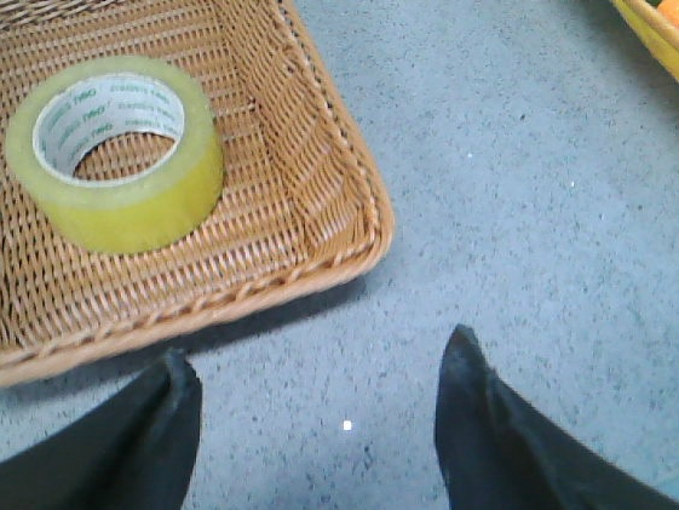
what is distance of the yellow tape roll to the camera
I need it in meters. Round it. 0.35 metres
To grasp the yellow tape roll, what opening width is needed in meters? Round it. 0.10 metres
